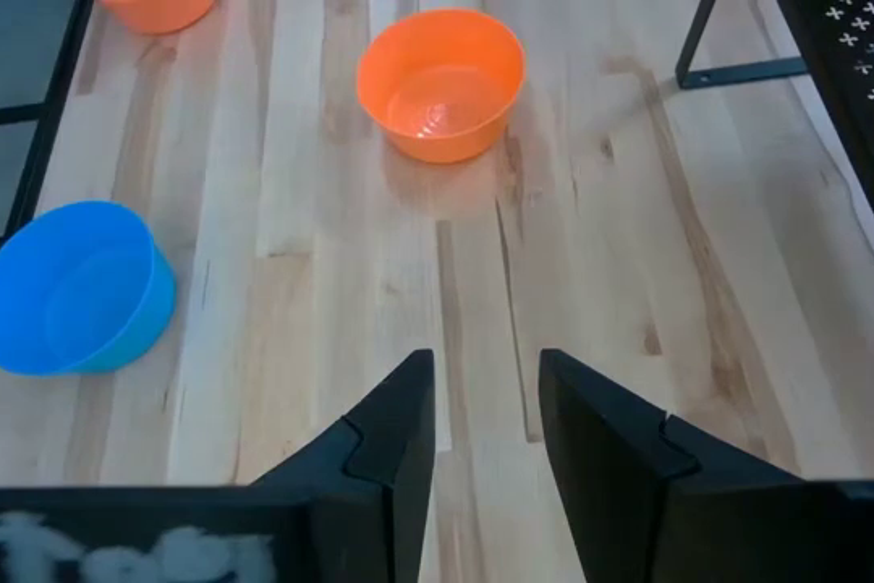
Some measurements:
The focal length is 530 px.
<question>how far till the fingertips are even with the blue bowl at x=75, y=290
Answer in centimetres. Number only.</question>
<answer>25.3</answer>
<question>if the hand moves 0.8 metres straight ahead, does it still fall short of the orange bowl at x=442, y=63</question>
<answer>no</answer>
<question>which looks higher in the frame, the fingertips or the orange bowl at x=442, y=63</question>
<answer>the orange bowl at x=442, y=63</answer>
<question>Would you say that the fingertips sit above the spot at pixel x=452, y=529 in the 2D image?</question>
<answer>yes</answer>
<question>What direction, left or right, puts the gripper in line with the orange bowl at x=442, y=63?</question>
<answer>left</answer>
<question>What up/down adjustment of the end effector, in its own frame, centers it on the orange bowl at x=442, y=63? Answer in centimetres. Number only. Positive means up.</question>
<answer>7.6</answer>
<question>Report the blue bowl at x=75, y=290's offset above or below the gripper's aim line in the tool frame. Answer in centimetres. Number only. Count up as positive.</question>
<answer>-7.7</answer>
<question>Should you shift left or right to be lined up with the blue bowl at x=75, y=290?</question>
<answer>left</answer>
